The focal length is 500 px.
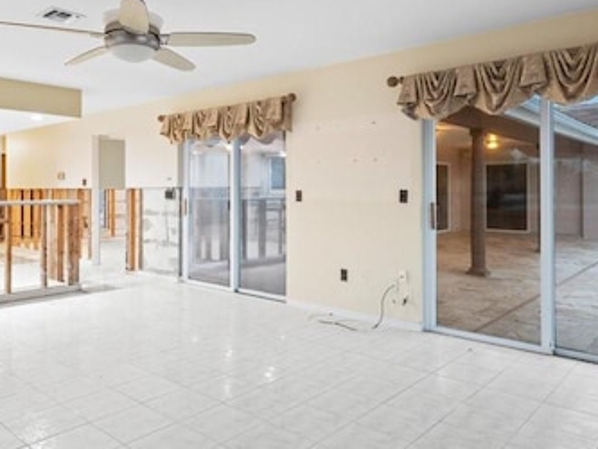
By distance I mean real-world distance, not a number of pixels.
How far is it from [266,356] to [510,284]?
2.78 metres

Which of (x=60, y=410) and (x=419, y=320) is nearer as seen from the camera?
(x=60, y=410)

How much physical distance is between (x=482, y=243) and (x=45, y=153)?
7.53 m

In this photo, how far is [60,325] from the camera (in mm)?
4627

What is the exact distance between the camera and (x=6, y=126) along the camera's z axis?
7529mm

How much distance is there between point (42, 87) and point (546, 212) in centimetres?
566

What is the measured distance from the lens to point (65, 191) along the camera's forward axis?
8.53 meters

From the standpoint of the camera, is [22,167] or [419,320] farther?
[22,167]

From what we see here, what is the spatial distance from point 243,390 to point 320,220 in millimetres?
2428

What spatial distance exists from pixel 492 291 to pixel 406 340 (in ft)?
4.98

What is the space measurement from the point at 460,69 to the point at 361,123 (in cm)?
111

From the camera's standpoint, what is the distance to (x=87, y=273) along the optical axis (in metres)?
7.52

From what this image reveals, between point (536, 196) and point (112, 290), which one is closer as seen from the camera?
point (536, 196)

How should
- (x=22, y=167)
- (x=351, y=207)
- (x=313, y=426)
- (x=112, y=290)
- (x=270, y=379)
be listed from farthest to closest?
(x=22, y=167) → (x=112, y=290) → (x=351, y=207) → (x=270, y=379) → (x=313, y=426)

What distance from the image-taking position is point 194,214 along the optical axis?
689 cm

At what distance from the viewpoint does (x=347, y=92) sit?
5027 mm

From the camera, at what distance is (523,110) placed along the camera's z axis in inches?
168

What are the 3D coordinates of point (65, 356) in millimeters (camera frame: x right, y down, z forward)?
(-1839, 1017, 3801)

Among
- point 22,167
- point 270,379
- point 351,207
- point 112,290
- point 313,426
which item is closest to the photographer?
point 313,426

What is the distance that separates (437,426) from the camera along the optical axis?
9.61 ft

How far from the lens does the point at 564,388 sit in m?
3.55

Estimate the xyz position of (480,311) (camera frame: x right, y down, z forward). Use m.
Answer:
(1.72, 0.81, 5.14)

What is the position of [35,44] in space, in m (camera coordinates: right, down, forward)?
(-2.38, -1.62, 4.08)
